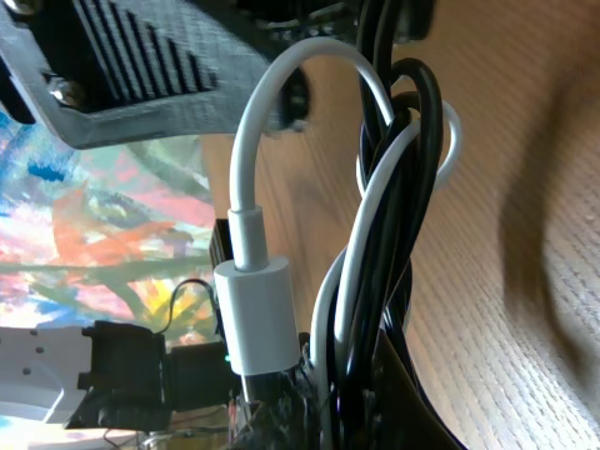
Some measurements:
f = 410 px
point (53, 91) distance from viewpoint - 90 millimetres.
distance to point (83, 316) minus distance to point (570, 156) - 1069 millimetres.
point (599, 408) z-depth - 123 millimetres.
